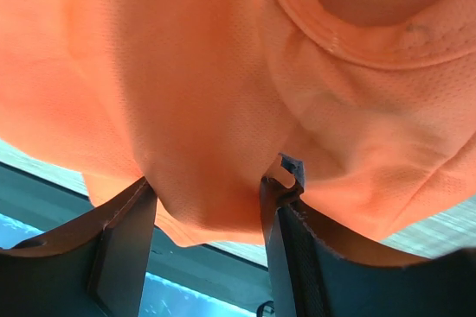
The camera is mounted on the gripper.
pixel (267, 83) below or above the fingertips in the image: above
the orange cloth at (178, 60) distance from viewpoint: 0.112m
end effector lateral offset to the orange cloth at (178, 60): 0.009m left
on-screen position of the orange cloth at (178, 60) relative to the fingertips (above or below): above
